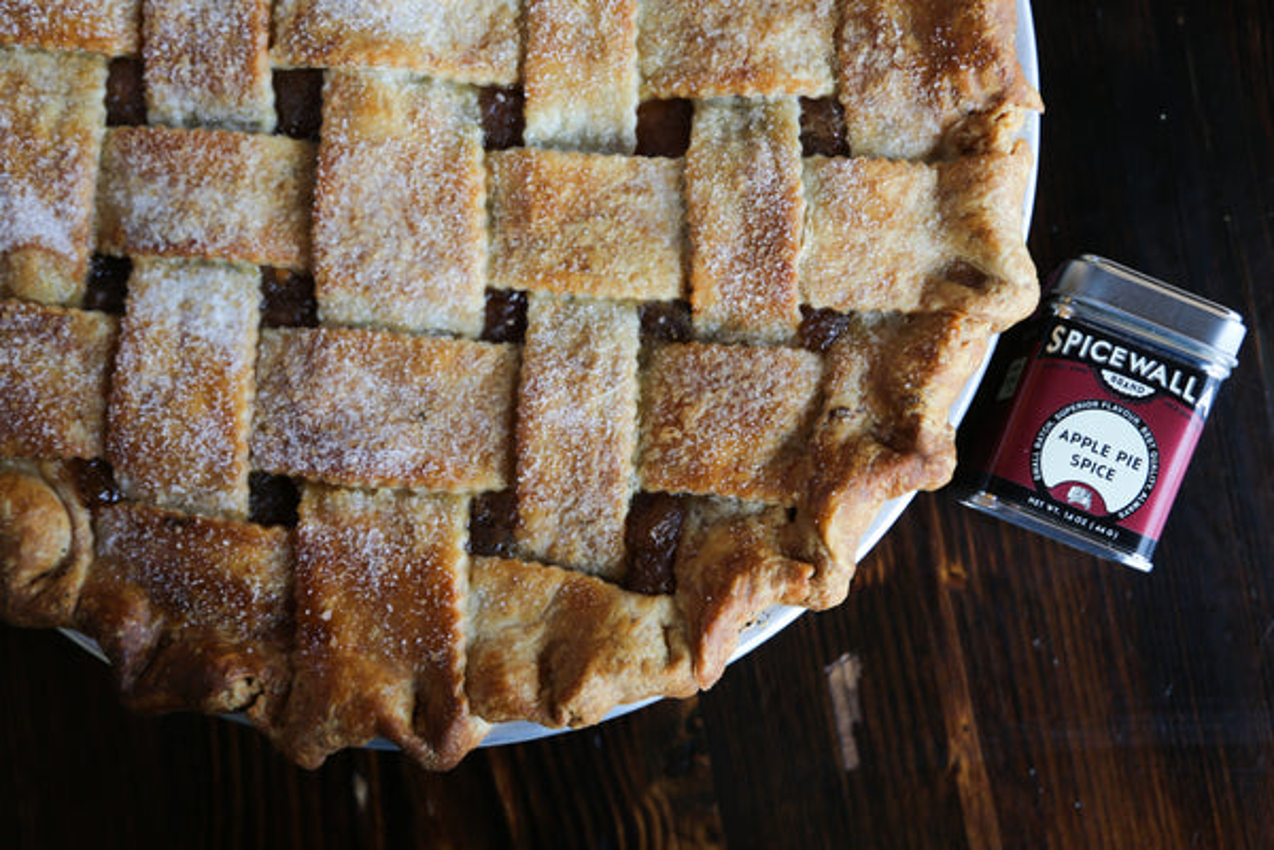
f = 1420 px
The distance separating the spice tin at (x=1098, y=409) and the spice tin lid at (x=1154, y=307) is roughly 32 mm.
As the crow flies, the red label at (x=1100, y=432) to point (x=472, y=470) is 177 mm.
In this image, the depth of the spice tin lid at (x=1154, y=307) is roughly 398 mm.
